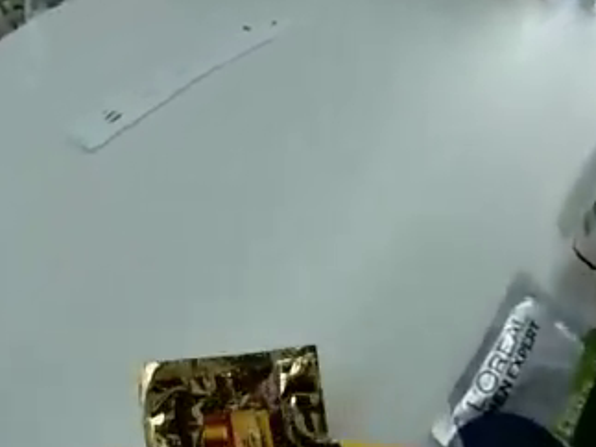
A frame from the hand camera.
what's the real distance pixel column 473, row 420 to pixel column 502, row 231 Answer: The real-world distance between pixel column 473, row 420 and pixel column 502, row 231 is approximately 5.0 inches.
the camera and pixel column 476, row 429 less than 20 inches apart? Answer: Yes.
Depth to pixel column 464, row 72, please. Answer: The z-distance from the camera to pixel column 464, row 72 is 14.5 inches.
Depth estimate for pixel column 473, row 420, please. Answer: The z-distance from the camera to pixel column 473, row 420 is 6.5 inches.
Of the two, pixel column 283, row 159 and pixel column 23, row 98, which is closest to the camera? Answer: Comparing how far pixel column 283, row 159 and pixel column 23, row 98 are from the camera, the nearer is pixel column 283, row 159.
Along the viewing direction, how far away is pixel column 144, row 104? Answer: Pixel column 144, row 104 lies at roughly 13.4 inches from the camera.
Quick one: depth of pixel column 502, row 231? Answer: From where the picture was taken, pixel column 502, row 231 is about 9.5 inches away.
